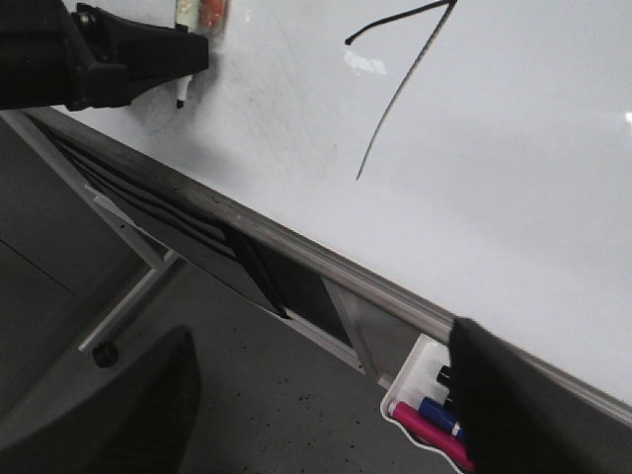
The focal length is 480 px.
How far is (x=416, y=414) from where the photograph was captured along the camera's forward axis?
401 millimetres

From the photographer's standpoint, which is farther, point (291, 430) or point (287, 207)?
point (291, 430)

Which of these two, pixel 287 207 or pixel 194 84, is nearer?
pixel 287 207

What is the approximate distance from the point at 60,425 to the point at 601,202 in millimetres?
227

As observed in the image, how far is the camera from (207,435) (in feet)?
3.836

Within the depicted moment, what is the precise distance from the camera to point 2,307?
1137mm

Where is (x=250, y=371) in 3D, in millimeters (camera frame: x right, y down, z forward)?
(-176, 367, 1228)

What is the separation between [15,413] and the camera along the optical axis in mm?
1308

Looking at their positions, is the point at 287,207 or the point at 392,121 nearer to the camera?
the point at 392,121

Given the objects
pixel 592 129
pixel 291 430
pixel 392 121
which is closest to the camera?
pixel 592 129

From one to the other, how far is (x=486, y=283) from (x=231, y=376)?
1079mm

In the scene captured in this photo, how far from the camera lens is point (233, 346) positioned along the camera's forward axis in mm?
1278

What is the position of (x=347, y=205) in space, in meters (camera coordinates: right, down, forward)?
(0.017, -0.013, 0.306)

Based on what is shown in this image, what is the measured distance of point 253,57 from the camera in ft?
1.071

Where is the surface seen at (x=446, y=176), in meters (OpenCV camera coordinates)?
(0.069, -0.027, 0.263)

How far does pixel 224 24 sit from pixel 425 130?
16.6 centimetres

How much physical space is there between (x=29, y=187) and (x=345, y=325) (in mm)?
840

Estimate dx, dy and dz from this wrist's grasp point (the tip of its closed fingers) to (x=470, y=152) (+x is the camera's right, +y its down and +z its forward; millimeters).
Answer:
(78, -70, 135)

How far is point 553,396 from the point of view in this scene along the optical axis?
7.8 cm

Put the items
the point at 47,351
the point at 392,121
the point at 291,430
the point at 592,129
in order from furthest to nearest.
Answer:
the point at 47,351, the point at 291,430, the point at 392,121, the point at 592,129

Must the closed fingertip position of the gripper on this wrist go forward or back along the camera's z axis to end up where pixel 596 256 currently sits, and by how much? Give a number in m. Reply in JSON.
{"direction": "forward", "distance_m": 0.110}

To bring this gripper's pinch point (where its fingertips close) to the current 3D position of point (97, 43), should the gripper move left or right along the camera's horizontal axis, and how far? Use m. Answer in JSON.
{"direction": "left", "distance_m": 0.125}

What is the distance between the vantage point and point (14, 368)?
48.84 inches

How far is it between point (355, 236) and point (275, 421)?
95.8 cm

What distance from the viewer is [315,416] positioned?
1.121 metres

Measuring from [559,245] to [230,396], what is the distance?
1.107m

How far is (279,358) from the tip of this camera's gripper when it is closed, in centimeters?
115.1
